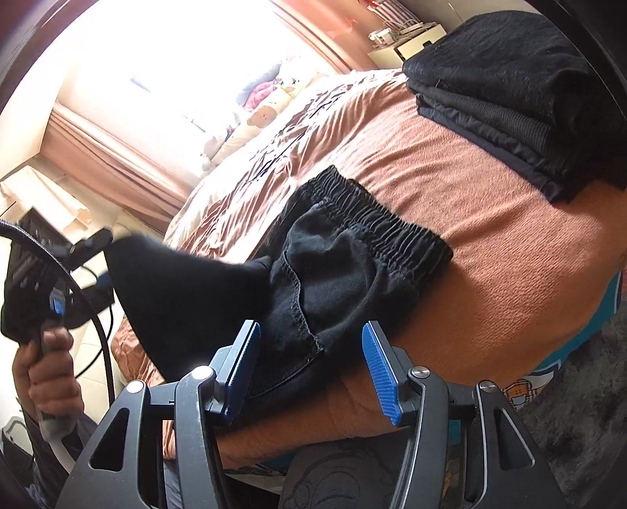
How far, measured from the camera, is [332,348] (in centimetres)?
18.8

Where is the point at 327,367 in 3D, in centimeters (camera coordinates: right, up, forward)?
(1.2, -8.1, 19.2)

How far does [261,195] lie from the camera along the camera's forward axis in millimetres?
612

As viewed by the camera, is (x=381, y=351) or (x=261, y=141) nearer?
(x=381, y=351)

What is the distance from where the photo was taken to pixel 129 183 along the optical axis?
3.555ft

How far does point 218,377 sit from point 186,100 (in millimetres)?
1902

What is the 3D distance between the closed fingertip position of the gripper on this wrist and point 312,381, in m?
0.09

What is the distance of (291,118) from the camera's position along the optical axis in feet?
2.89

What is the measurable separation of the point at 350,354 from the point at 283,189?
0.46 meters

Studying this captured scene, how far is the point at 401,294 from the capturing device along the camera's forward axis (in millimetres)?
176

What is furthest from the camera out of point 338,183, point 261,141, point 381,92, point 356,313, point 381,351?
point 261,141

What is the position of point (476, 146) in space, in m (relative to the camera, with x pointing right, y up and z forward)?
(0.200, 0.148, 0.231)

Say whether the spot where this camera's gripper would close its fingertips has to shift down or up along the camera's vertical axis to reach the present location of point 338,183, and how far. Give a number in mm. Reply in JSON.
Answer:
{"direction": "up", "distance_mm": 136}

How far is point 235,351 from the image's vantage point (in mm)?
96

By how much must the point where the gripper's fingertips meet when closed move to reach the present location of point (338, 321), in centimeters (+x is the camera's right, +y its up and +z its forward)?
(2.0, -0.7, 7.3)

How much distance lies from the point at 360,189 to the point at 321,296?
128mm

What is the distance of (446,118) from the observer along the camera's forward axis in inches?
10.15

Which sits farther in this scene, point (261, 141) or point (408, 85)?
point (261, 141)

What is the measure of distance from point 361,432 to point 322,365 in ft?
0.24

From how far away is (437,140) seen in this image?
280 millimetres

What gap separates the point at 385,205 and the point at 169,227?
1.33 metres

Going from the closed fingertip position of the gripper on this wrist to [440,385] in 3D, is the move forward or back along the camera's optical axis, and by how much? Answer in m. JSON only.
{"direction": "back", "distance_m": 0.061}

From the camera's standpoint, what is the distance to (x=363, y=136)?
0.44 metres

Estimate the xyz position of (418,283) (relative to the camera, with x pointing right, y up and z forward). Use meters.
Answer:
(0.080, -0.012, 0.177)

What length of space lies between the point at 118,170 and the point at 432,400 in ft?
5.16

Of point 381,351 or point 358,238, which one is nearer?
point 381,351

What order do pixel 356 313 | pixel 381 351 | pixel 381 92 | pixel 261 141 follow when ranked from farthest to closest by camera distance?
1. pixel 261 141
2. pixel 381 92
3. pixel 356 313
4. pixel 381 351
